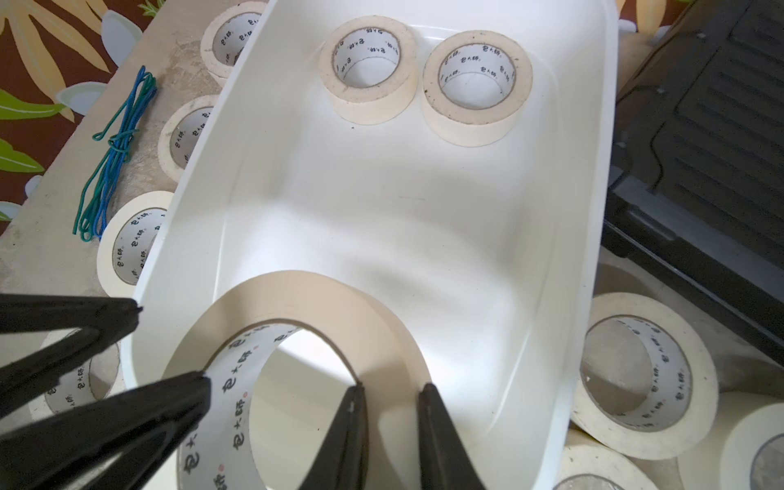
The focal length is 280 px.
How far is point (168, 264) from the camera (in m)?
0.231
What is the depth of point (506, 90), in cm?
30.9
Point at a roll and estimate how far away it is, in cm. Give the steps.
Position in the image: (368, 52)
Opposite edges: (320, 72), (416, 67)
Size in the image = √((416 − 320)² + (72 − 67)²) = 96 px
Real size ≈ 11.0 cm
Depth = focal length × real size / size in the image = 280 × 11.0 / 96 = 32.1 cm
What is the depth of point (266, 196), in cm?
31.9
